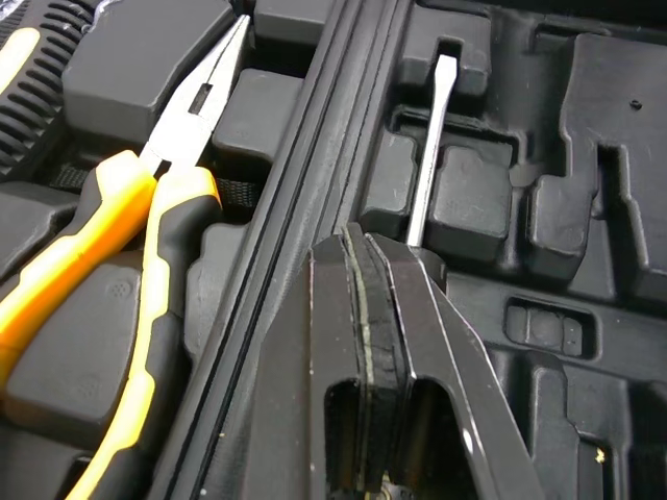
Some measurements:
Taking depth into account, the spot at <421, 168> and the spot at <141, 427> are 96 millimetres apart.
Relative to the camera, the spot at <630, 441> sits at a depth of 98 millimetres.
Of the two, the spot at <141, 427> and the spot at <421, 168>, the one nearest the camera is the spot at <141, 427>.
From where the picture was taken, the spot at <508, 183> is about 119 millimetres away.
